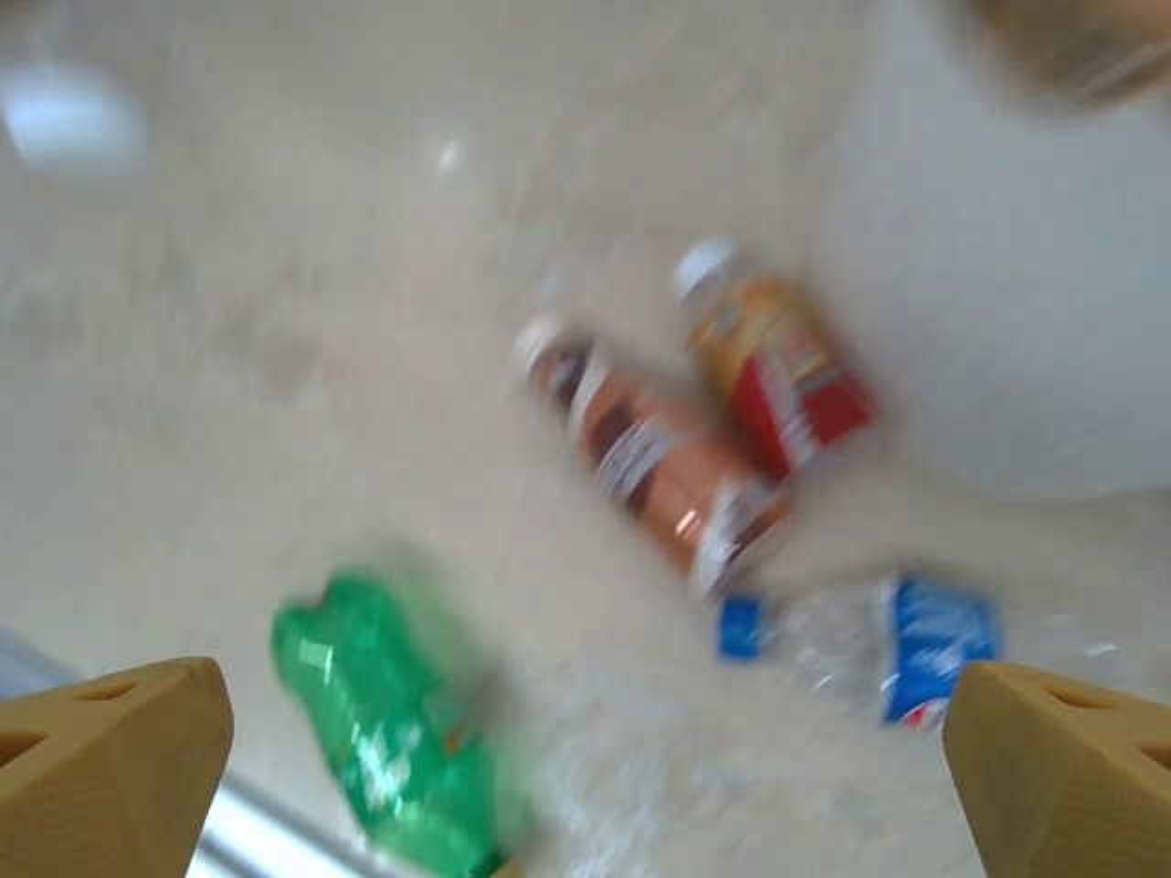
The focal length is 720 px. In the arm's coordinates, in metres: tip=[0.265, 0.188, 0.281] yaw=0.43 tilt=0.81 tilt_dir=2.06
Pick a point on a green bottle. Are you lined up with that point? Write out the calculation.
Green bottle: at (412, 769)
Where the gripper would land if it went straight down: (627, 689)
Offset right in the image ≈ -0.088 m
Offset up in the image ≈ -0.031 m
Image right, in the arm's axes = (cos(yaw), sin(yaw)) = (cos(0.43), sin(0.43)) = (0.909, 0.417)
Image up, in the arm's axes = (-sin(yaw), cos(yaw)) = (-0.417, 0.909)
Move = offset right · image right + offset up · image up = -0.088 · (0.909, 0.417) + (-0.031) · (-0.417, 0.909) = (-0.067, -0.065) m
New position = tip + move = (0.265, 0.188) + (-0.067, -0.065) = (0.198, 0.123) m
Distance to move = √((-0.067)² + (-0.065)²) = 0.093 m
Lined up (within 0.02 m)? 0.093 ≥ 0.02, so no
